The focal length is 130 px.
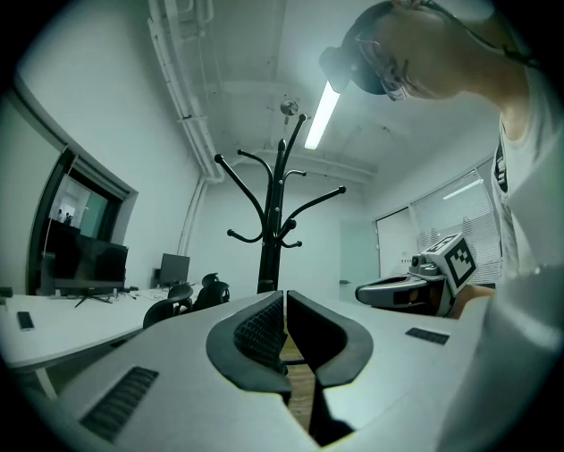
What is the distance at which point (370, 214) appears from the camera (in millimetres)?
3023

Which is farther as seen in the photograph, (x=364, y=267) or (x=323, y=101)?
(x=364, y=267)

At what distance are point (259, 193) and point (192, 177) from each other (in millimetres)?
1385

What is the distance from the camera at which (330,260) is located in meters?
2.681

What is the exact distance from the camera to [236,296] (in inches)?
89.60

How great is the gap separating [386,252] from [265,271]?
3268 mm

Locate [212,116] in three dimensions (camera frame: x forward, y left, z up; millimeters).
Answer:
(1935, 1303, 2032)

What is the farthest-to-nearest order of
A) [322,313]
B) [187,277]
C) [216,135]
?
[216,135]
[187,277]
[322,313]

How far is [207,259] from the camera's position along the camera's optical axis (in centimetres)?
237.8

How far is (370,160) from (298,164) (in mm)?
1745

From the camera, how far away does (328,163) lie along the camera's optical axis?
285.6 centimetres

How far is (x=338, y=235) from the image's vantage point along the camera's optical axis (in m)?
2.832

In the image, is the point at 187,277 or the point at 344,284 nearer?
the point at 187,277

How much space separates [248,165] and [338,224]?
2506mm

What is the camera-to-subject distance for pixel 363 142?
228.0cm

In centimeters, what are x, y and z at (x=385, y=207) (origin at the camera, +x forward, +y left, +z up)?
(254.8, -230.5, 41.5)

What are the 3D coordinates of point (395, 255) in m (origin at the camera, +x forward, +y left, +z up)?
(2.295, -2.372, -0.624)

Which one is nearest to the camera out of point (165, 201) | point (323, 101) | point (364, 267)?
point (323, 101)

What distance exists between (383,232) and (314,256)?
173.7cm

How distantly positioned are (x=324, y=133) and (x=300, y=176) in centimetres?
112.4

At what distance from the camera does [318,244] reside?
2.736m

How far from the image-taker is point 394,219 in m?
2.369

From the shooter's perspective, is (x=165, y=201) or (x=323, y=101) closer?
(x=323, y=101)
